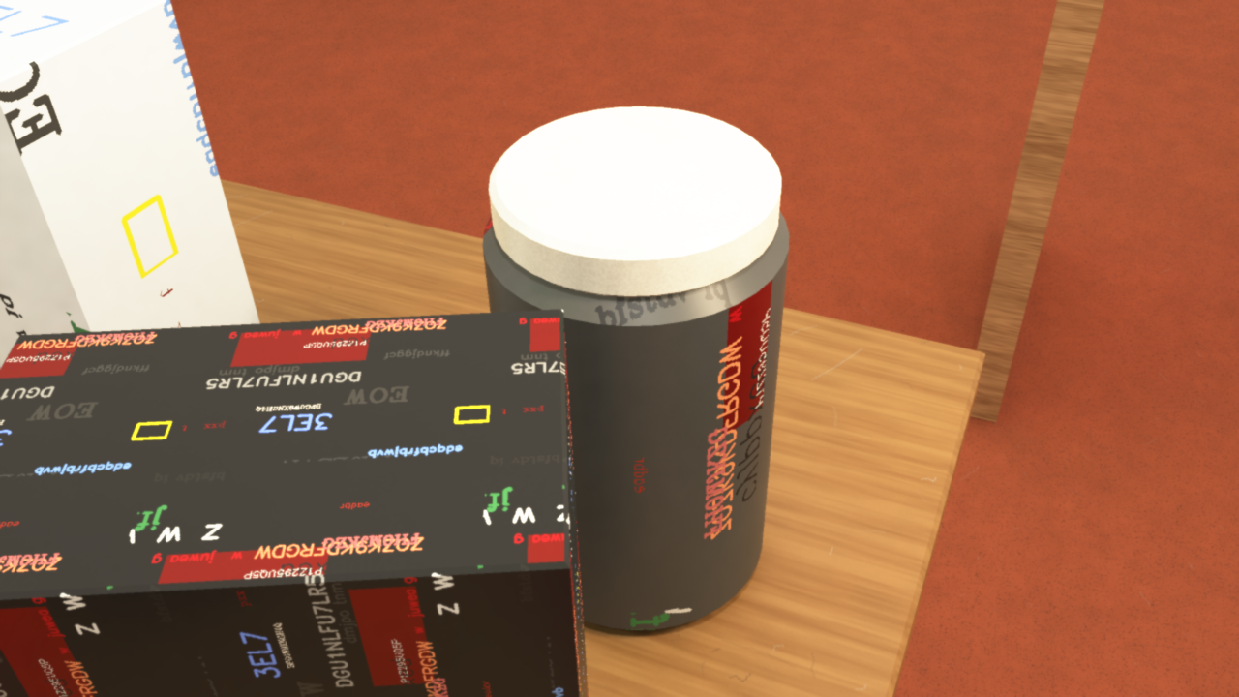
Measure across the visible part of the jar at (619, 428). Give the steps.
Actual size ~ 16.4 cm
Opposite edges: (602, 624), (648, 107)
Apparent size = sqrt((648 - 602)**2 + (624 - 107)**2) = 519 px
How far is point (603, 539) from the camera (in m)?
0.342
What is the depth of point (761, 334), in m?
0.312
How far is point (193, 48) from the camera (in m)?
2.250
